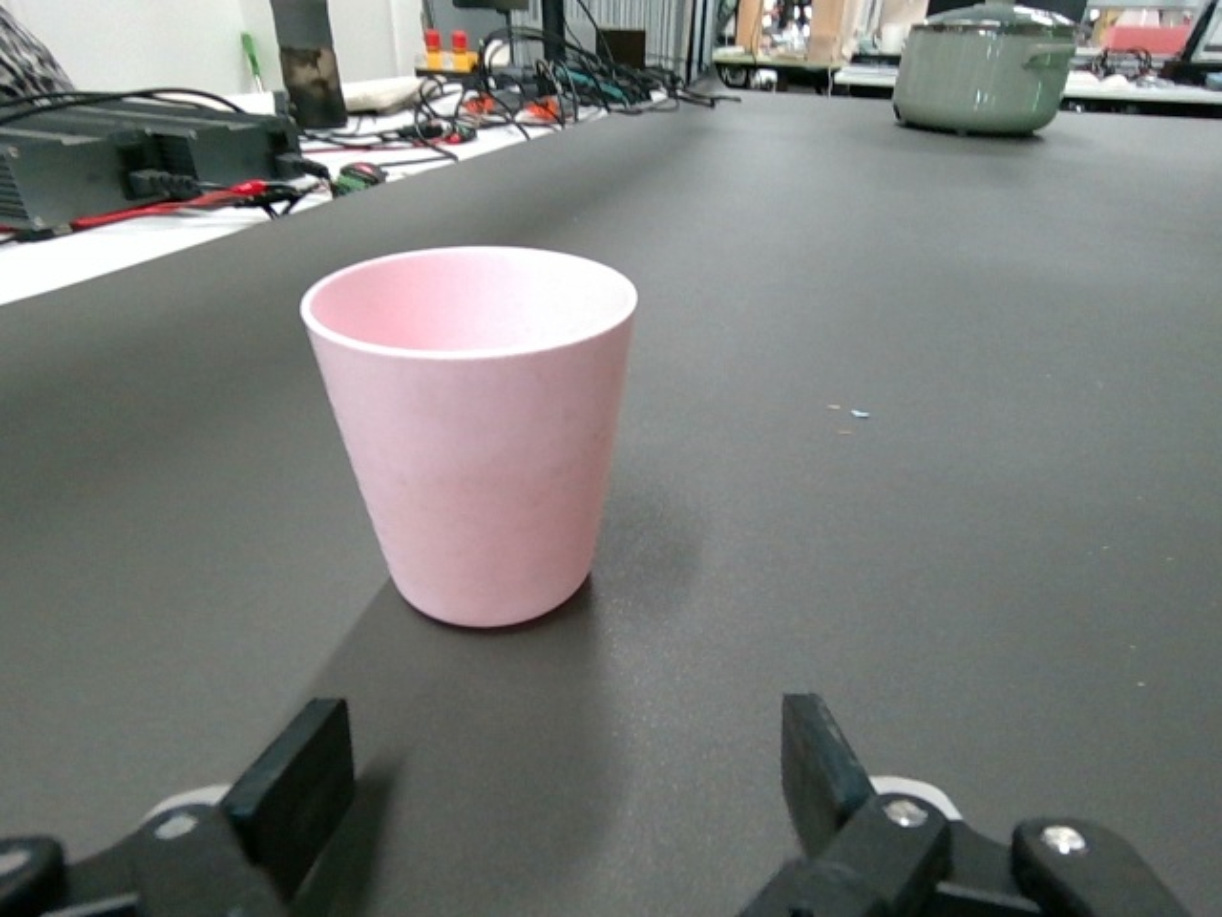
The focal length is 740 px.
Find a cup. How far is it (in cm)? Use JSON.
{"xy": [472, 363], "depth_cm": 14.4}
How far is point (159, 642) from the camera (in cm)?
18.7
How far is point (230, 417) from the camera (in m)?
0.29
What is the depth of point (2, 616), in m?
0.19
